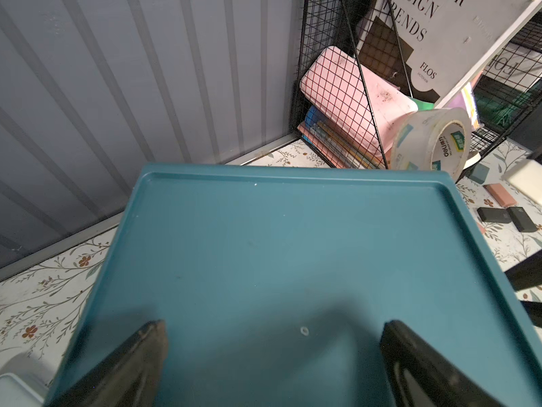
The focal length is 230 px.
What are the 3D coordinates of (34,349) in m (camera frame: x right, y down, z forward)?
(-0.293, 0.169, 0.281)

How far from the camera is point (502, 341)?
0.100 meters

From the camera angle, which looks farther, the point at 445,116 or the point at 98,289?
the point at 445,116

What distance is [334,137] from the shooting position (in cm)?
43.0

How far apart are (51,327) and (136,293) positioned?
30.9 cm

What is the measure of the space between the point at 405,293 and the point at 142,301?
12.7cm

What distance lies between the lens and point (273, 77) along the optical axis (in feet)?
1.344

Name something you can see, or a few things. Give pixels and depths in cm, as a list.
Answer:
- tape roll (436,140): 29.1 cm

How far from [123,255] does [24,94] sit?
268mm

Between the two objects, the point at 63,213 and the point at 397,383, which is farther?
the point at 63,213

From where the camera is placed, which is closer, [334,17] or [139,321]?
[139,321]

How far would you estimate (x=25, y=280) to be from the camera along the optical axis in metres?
0.324

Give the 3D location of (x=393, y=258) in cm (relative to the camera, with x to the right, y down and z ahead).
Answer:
(6.6, 2.7, 12.2)

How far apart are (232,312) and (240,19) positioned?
1.182ft

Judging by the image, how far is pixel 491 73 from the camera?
1.170 feet

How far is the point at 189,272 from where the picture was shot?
0.377 ft

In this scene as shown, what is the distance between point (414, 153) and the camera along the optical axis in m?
0.303

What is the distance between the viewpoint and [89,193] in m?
0.364
